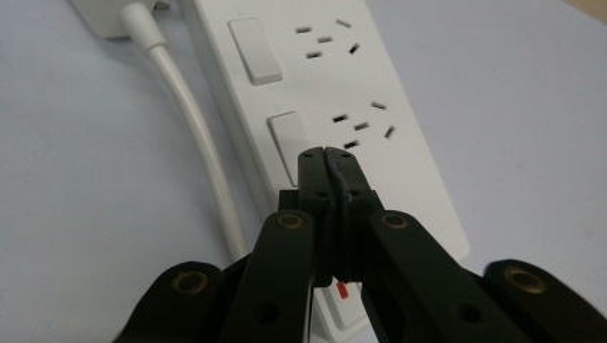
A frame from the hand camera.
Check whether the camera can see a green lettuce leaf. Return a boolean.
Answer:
False
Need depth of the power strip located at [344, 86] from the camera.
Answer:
About 0.141m
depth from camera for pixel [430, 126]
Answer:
About 0.188m
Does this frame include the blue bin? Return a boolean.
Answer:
False
